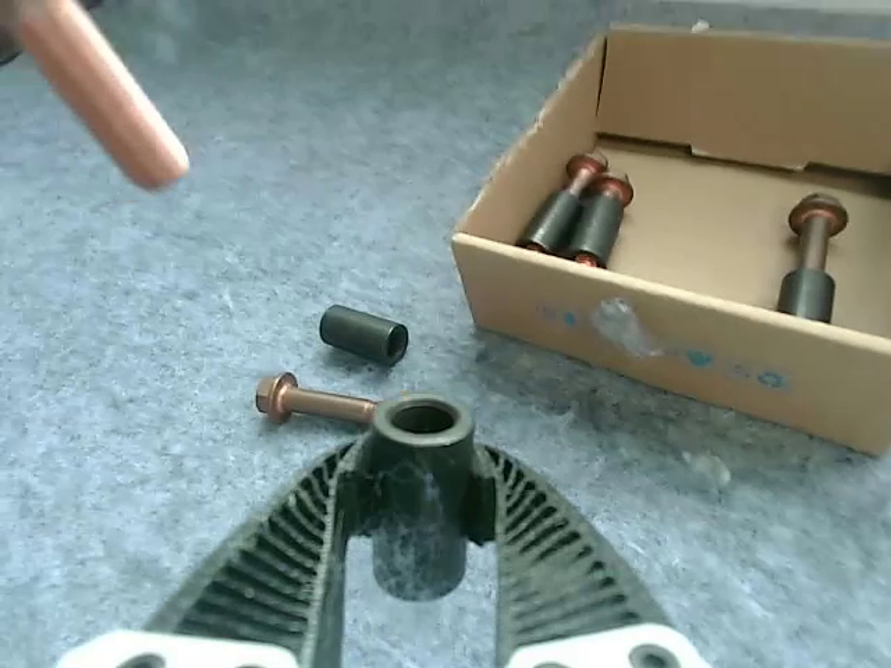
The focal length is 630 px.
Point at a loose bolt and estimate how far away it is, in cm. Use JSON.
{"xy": [313, 401], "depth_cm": 24.4}
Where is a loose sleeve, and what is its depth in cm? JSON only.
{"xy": [364, 336], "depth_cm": 25.4}
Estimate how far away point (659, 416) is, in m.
0.22
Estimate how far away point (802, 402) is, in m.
0.20
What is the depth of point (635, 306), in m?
0.20
